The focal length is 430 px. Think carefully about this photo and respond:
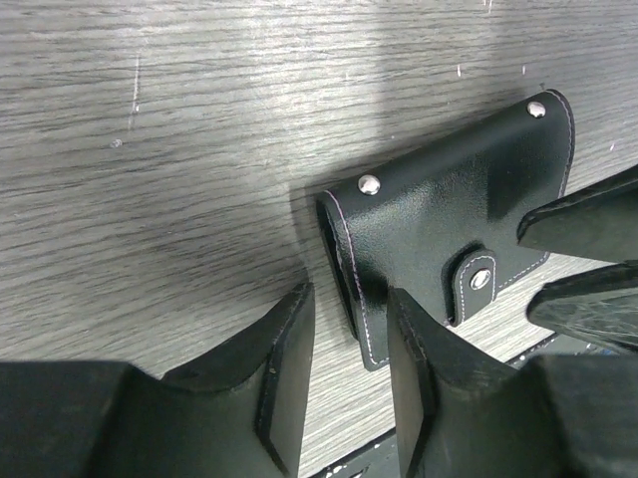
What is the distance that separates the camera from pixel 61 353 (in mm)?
120

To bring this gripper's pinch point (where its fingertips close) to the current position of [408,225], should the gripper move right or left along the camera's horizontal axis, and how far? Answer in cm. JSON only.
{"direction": "right", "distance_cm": 2.0}

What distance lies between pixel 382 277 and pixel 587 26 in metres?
0.13

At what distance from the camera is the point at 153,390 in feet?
0.13

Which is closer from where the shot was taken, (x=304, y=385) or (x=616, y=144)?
(x=304, y=385)

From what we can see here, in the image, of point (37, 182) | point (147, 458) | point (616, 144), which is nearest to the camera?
point (147, 458)

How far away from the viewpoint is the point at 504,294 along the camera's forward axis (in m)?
0.22

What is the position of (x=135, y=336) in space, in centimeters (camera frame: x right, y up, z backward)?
(-5.2, -2.8, -12.8)

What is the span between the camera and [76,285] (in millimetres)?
114

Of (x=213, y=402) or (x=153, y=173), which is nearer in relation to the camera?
(x=213, y=402)

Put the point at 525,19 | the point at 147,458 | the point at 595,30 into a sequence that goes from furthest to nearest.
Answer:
the point at 595,30
the point at 525,19
the point at 147,458

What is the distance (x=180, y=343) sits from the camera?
13.6 centimetres

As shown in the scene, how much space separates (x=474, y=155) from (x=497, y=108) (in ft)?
0.10

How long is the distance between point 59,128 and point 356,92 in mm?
77

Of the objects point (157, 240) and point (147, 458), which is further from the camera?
point (157, 240)

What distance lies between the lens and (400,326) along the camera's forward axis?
103 mm

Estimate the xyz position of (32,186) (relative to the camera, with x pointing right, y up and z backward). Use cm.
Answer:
(-6.3, 1.2, -10.0)

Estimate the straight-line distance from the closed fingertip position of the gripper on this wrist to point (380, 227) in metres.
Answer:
0.03

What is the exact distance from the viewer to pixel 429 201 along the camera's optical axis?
0.14 m

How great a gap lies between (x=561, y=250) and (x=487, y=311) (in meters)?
0.08

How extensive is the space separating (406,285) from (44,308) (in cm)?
10.9

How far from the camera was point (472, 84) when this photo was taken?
14.8cm

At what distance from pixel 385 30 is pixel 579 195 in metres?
0.08

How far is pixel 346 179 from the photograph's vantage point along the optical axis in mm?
138

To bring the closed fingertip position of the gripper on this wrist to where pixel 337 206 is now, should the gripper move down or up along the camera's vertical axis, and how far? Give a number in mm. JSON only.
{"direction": "up", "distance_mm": 29}

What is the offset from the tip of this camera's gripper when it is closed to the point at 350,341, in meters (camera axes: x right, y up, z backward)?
(0.003, -0.023, -0.027)

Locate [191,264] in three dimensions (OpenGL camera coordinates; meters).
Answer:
(-0.036, -0.007, -0.127)
